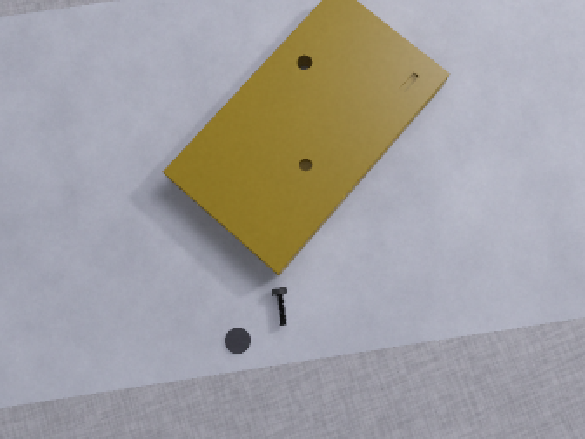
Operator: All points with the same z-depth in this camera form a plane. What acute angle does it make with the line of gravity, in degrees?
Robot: 82 deg.
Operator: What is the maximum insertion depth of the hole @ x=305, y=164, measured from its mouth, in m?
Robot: 0.008 m.
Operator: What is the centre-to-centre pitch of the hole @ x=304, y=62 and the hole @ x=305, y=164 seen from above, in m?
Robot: 0.079 m.
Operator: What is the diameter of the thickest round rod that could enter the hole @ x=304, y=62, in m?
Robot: 0.012 m.
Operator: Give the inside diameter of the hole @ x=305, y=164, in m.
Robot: 0.010 m.
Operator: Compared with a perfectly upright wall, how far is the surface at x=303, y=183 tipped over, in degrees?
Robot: 90 deg.
